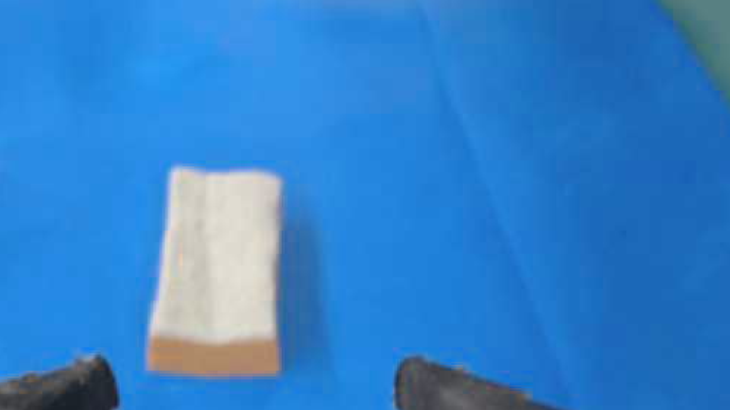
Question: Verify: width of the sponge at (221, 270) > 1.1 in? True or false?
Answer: True.

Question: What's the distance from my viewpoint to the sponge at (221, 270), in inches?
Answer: It's 17.1 in away.

